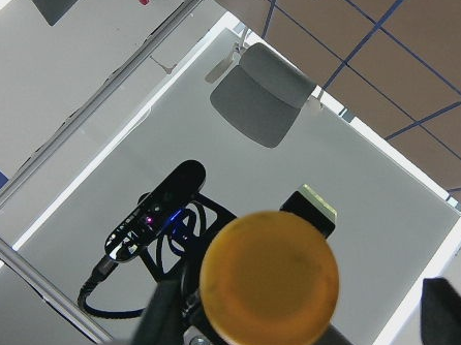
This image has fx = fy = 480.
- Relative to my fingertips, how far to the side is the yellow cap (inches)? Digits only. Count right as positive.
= -0.4
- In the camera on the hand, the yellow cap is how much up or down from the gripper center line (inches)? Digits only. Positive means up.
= 0.5
